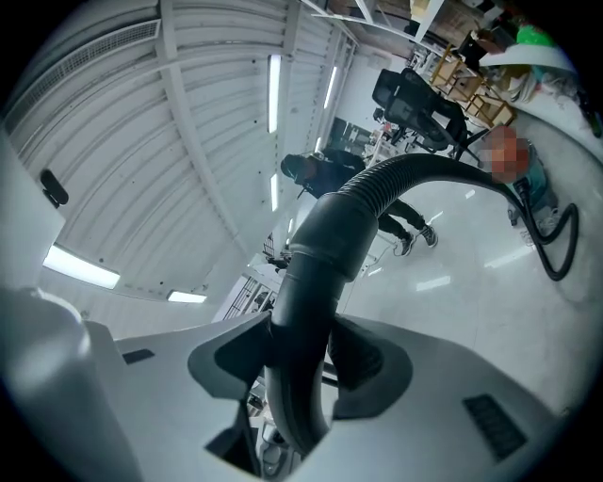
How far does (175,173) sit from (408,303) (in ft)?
9.558

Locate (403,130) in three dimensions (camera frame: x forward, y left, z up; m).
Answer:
(2.277, -2.350, 2.583)

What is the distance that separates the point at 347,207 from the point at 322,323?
0.079 m

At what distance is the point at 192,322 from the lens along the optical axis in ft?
9.937

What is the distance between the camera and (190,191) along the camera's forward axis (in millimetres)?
1705

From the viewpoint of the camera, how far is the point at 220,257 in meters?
3.279

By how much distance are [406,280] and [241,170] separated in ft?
10.112

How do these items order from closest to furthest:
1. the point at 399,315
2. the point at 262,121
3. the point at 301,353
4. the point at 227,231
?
the point at 301,353 < the point at 399,315 < the point at 262,121 < the point at 227,231

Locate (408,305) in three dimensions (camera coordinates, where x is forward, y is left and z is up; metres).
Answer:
(1.043, -0.977, -0.548)

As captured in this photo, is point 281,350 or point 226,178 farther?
point 226,178

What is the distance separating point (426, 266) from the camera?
105.0cm

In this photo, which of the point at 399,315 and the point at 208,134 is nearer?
the point at 399,315

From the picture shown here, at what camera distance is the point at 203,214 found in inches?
85.51

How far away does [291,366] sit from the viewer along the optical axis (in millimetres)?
79

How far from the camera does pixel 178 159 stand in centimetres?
126.8

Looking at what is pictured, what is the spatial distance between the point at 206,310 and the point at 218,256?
1.862m

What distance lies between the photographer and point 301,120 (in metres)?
3.165

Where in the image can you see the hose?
[419,174]
